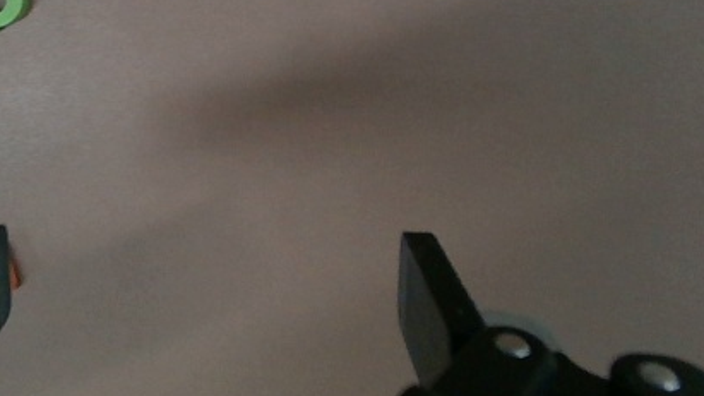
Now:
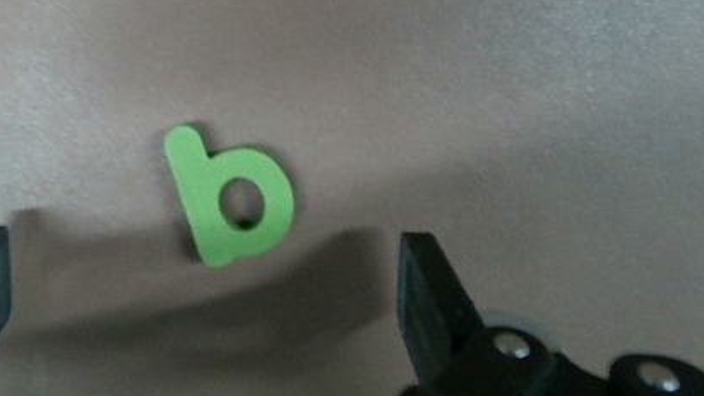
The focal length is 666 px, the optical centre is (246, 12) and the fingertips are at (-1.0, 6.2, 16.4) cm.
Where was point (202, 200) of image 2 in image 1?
out of view
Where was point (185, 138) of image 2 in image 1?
out of view
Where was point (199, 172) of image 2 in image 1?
out of view
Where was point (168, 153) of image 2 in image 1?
out of view
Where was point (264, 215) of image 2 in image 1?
[6, 2]
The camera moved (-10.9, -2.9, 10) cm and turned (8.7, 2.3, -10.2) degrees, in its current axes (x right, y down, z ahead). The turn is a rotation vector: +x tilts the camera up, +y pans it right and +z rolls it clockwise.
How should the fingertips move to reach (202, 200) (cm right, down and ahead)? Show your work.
In image 1: out of view, so can't triangulate
Depth: about 15.1 cm
Right of the camera = (x - centre x) * depth / focal length = (202 - 246) * 15.1 / 666 = -1.0 cm
Down from the camera = (y - centre y) * depth / focal length = (200 - 12) * 15.1 / 666 = 4.3 cm
Offset = (right, down, depth) - fingertips = (-1.0, 4.3, 15.1) - (-1.0, 6.2, 16.4) = (0.0, -1.9, -1.3) cm
Between the fingers? no
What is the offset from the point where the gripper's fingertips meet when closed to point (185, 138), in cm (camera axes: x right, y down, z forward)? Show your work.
In image 1: out of view, so can't triangulate
Depth: about 15.3 cm
Right of the camera = (x - centre x) * depth / focal length = (185 - 246) * 15.3 / 666 = -1.4 cm
Down from the camera = (y - centre y) * depth / focal length = (138 - 12) * 15.3 / 666 = 2.9 cm
Offset = (right, down, depth) - fingertips = (-1.4, 2.9, 15.3) - (-1.0, 6.2, 16.4) = (-0.4, -3.3, -1.1) cm
Between the fingers? no
